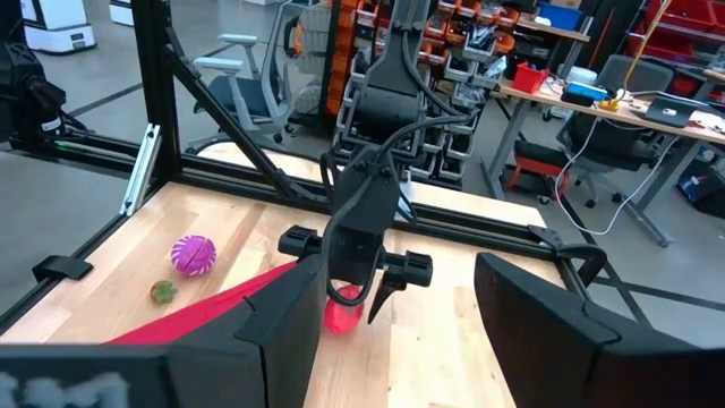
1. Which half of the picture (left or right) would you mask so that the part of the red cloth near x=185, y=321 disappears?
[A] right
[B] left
B
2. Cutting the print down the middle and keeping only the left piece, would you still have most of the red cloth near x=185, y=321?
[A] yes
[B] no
A
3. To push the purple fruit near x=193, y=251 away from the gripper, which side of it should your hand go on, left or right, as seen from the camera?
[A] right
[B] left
A
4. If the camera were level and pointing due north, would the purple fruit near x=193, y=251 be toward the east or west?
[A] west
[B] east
A
